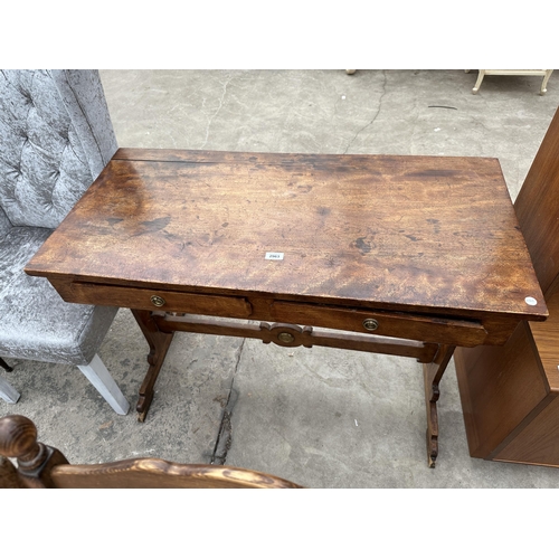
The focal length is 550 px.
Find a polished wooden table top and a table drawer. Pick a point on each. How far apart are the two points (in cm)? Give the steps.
Polished wooden table top: pixel (303, 252), depth: about 122.1 cm
Table drawer: pixel (381, 323), depth: about 117.4 cm
Offset in the image plane: about 22.7 cm
Depth offset = 122.1 - 117.4 = 4.7 cm
Total distance = sqrt(offset in the image plane^2 + depth offset^2) = sqrt(22.7^2 + 4.7^2) = 23.2 cm
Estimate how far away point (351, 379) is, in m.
1.743
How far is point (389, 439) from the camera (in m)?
1.607
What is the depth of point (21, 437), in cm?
84.5
